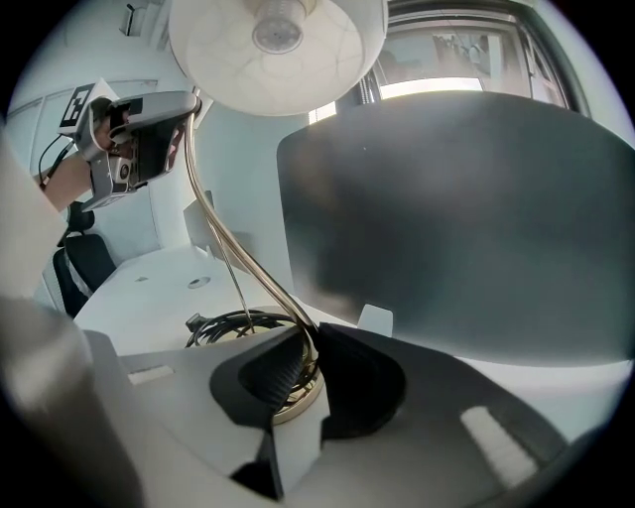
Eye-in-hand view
Say the depth of the dark panel at (455,219).
Answer: 0.085 metres
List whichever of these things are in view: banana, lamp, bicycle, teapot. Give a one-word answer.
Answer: Lamp
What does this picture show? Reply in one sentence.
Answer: A gripper is around the base of a lamp with a white shade and a curved metal stem, on a white desk with a dark grey panel behind it, while another device is held up on the left.
What's the depth of the spot at pixel (452,197) in this frame?
Answer: 0.082 metres
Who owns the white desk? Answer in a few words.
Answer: Can't tell from the photo.
